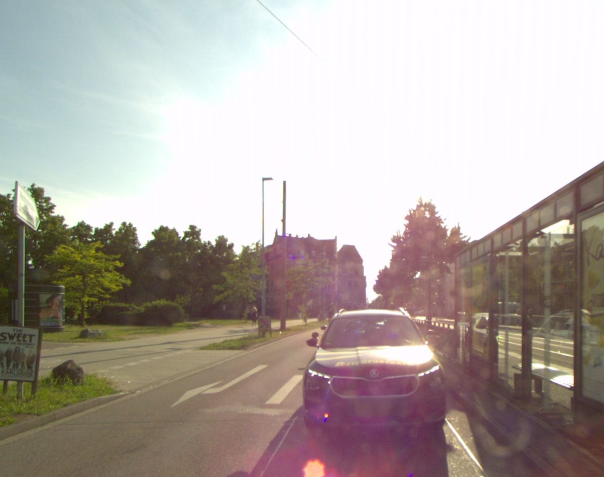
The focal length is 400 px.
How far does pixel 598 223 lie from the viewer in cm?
335

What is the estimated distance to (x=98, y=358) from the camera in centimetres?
1364

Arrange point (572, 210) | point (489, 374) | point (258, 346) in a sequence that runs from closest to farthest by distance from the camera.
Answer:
point (572, 210)
point (489, 374)
point (258, 346)

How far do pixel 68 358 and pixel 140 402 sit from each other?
23.1ft

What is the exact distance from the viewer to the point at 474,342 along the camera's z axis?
23.4ft

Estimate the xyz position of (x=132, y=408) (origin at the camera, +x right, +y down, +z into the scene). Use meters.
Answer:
(-2.97, 3.07, 7.38)

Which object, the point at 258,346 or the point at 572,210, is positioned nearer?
the point at 572,210

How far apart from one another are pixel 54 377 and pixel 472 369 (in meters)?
9.50

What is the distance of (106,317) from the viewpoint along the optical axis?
3943cm

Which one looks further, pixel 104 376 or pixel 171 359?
pixel 171 359

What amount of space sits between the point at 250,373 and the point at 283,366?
1.15m

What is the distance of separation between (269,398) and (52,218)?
1713 inches

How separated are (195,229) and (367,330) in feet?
190

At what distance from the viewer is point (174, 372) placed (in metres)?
11.2

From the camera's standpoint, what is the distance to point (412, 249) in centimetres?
1636

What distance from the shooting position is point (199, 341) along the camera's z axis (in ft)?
65.6

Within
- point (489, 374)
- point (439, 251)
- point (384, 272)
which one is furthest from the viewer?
point (384, 272)

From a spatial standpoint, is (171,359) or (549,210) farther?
(171,359)

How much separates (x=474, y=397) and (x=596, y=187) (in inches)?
165

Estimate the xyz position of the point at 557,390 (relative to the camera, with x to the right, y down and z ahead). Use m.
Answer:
(3.18, 1.85, 4.37)

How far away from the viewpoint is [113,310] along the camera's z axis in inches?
1529

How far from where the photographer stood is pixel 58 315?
23.8 m

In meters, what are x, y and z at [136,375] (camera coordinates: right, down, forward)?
(-4.11, 3.52, 10.60)
